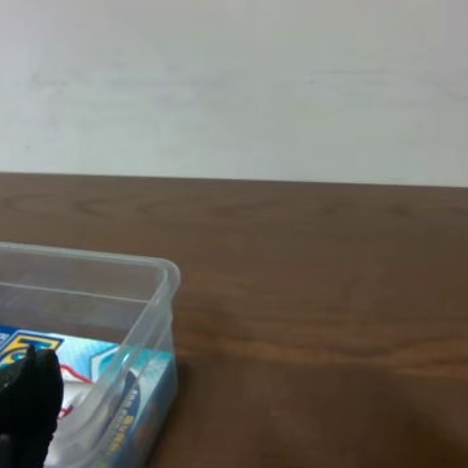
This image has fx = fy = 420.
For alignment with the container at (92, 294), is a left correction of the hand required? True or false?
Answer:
True.
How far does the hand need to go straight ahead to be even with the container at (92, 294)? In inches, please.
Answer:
7.1 in.
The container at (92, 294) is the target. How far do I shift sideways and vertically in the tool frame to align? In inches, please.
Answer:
Left 5.0 in, down 3.7 in.
